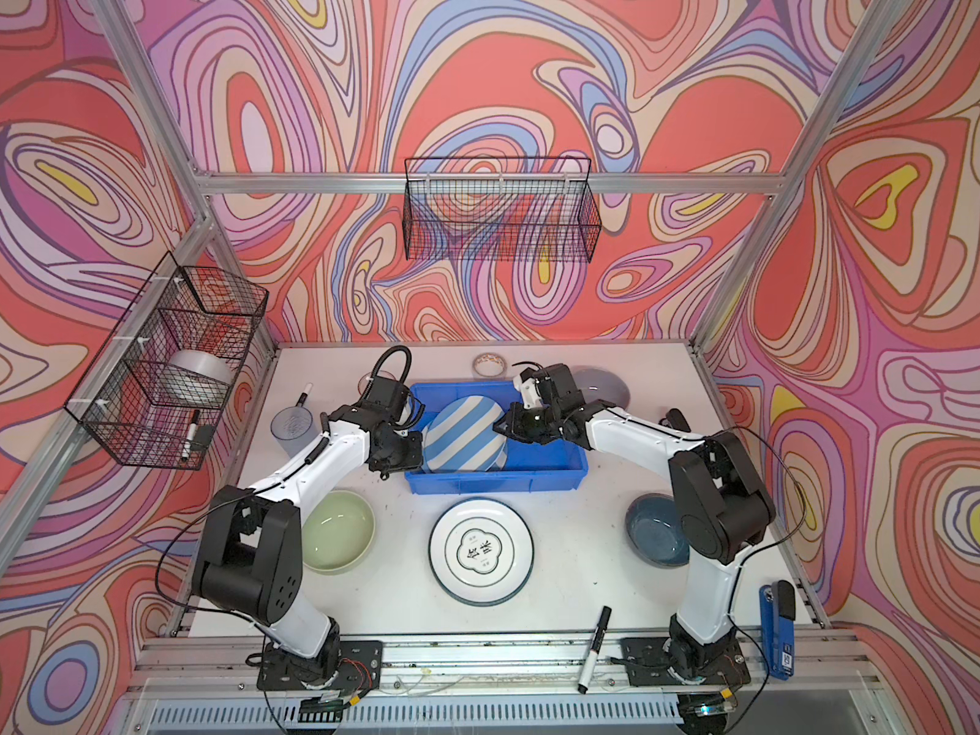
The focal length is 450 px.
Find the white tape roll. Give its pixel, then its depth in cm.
(201, 376), 70.4 cm
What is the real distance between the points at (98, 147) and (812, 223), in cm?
125.8
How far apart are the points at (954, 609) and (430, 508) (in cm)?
81.1
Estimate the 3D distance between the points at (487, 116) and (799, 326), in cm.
75.2
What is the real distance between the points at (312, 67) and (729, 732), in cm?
129.4
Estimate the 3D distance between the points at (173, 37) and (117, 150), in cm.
21.2
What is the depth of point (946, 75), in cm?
64.1
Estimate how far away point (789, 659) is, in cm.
72.3
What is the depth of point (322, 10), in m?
0.739
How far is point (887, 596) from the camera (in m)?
0.714
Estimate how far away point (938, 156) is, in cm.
64.2
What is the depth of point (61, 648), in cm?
61.0
